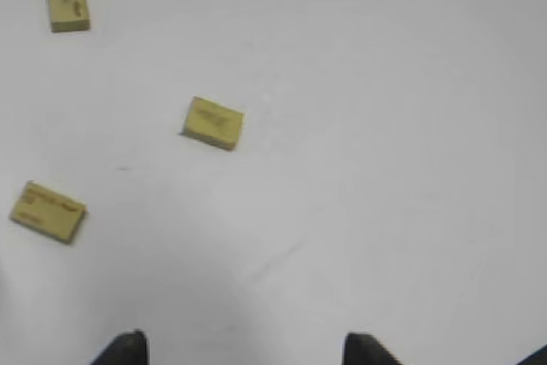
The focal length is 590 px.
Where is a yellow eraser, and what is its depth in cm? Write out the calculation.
Pixel: (46, 211)
Edges: (18, 199), (78, 225)
Size in the image = √((78 − 18)² + (225 − 199)²) = 65 px
Physical size ≈ 3.3 cm
Distance from the camera = focal length × physical size ÷ size in the image = 590 × 3.3 ÷ 65 = 30.0 cm
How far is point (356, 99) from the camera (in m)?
0.365
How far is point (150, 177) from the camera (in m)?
0.326
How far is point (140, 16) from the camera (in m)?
0.345
